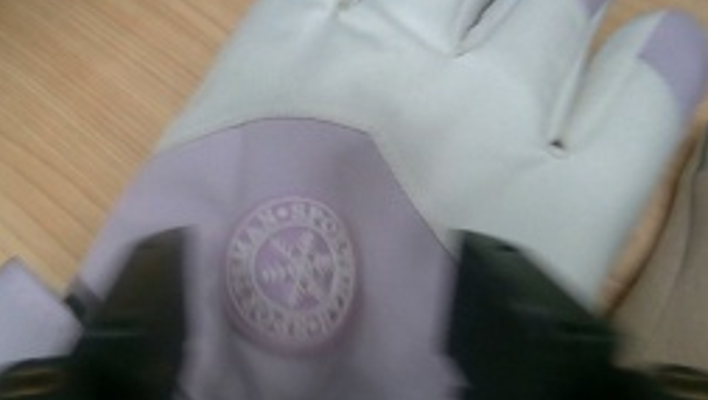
[INFO] the round badge seen at (292, 275) z distance from camera: 92 millimetres.
[INFO] the top glove seen at (367, 197) depth from viewpoint: 101 millimetres.
[INFO] depth to the point at (429, 323): 96 millimetres.
